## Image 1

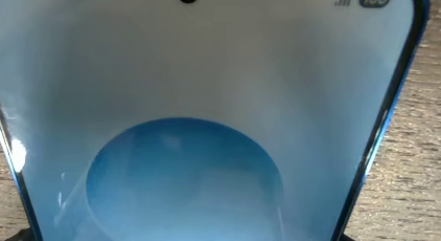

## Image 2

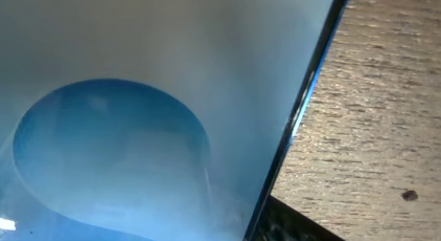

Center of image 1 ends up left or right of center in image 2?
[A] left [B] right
[A]
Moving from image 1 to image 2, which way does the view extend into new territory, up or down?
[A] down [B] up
[A]
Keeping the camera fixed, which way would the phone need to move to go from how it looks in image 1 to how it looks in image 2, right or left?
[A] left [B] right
[A]
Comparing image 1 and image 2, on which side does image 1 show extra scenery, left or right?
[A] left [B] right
[A]
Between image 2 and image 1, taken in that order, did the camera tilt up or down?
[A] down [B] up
[B]
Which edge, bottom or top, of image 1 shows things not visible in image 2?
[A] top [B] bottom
[A]
